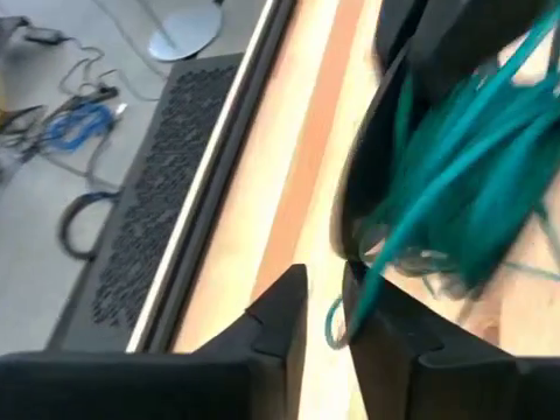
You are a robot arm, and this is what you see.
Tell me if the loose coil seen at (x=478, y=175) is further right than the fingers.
Yes.
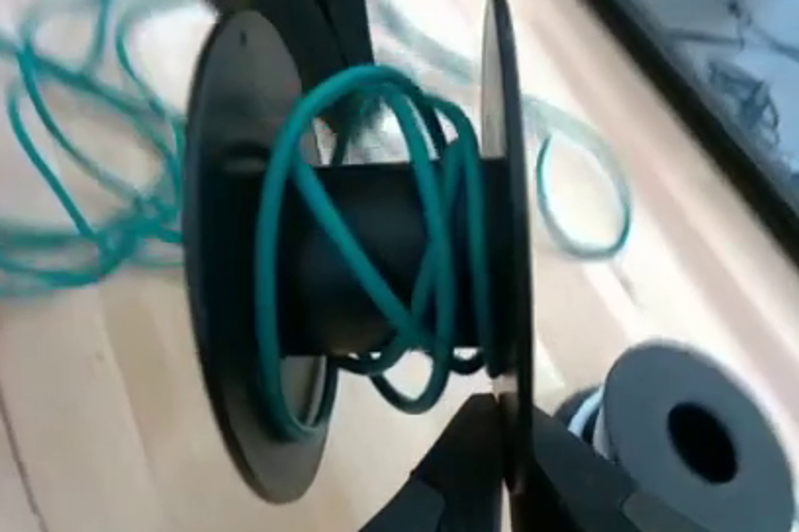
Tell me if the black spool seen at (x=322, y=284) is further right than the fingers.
No.
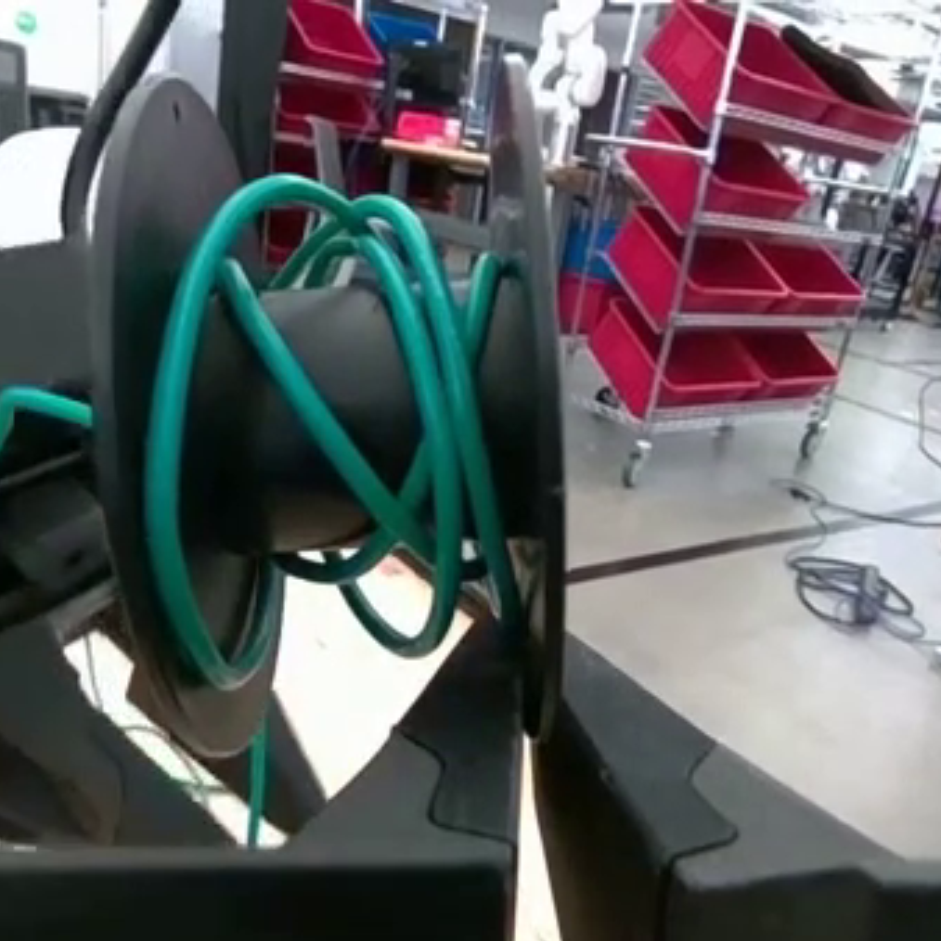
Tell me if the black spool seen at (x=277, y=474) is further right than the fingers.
No.
